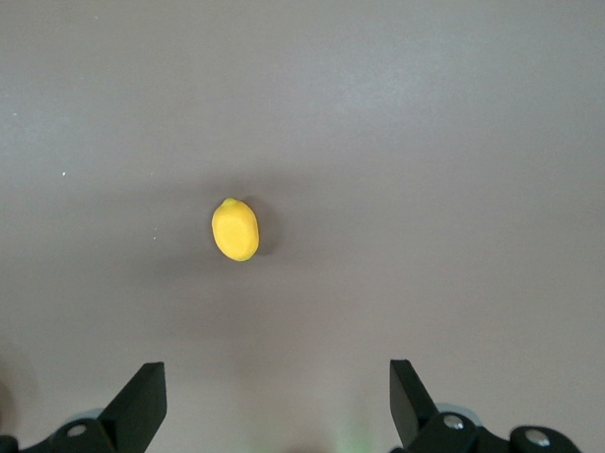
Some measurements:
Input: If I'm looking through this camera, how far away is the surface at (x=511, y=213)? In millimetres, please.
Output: The surface at (x=511, y=213) sits about 553 millimetres away.
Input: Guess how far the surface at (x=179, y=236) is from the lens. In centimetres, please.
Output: Depth: 58.2 centimetres.
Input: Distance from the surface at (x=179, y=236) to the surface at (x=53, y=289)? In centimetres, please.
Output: It comes to 23.3 centimetres.
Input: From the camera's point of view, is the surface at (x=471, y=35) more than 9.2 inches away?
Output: yes
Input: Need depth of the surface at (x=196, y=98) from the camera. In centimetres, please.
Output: It's 52.9 centimetres away.
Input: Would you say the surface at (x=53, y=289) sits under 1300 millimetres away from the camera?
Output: yes
